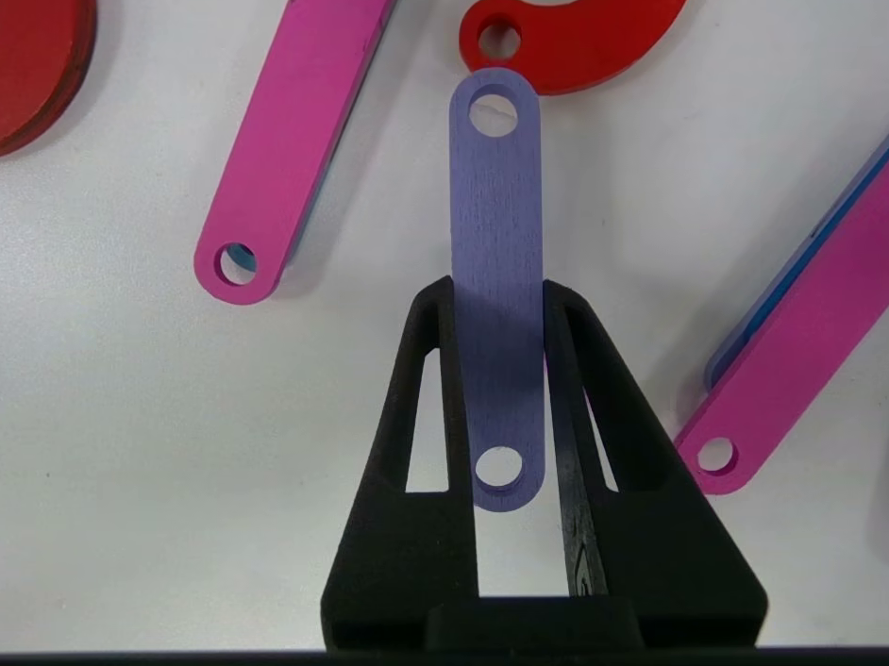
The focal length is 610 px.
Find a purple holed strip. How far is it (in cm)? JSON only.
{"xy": [497, 224], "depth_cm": 11.8}
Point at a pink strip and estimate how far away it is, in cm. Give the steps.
Position in the image: (288, 147)
Edges: (245, 117), (334, 153)
Size in pixels = √((334 − 245)² + (153 − 117)²) = 96 px
Physical size ≈ 2.1 cm
Distance = focal length × physical size / size in pixels = 610 × 2.1 / 96 = 13.3 cm
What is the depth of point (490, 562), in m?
0.161
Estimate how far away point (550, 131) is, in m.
0.146
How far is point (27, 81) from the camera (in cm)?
13.5
